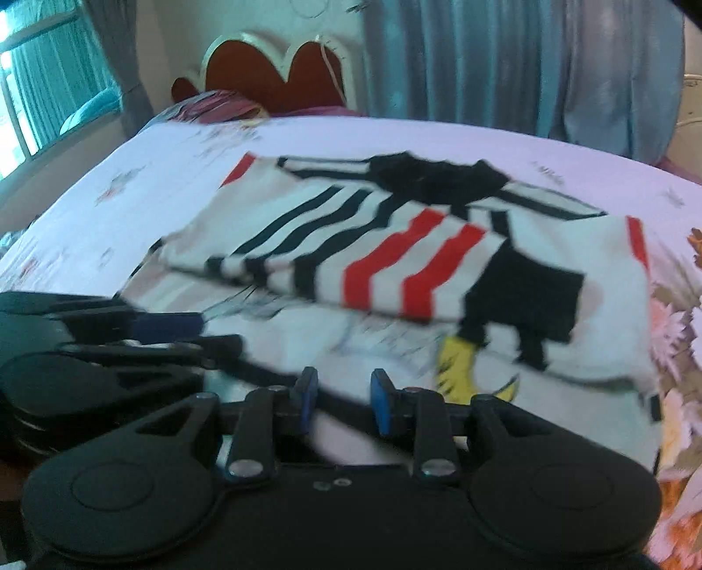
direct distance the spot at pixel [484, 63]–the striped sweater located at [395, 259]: 135.0 centimeters
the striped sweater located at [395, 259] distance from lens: 23.3 centimeters
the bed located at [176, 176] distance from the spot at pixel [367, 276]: 40.5 centimeters
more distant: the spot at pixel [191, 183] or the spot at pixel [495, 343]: The spot at pixel [191, 183]
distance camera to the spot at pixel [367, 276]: 22.3 centimeters
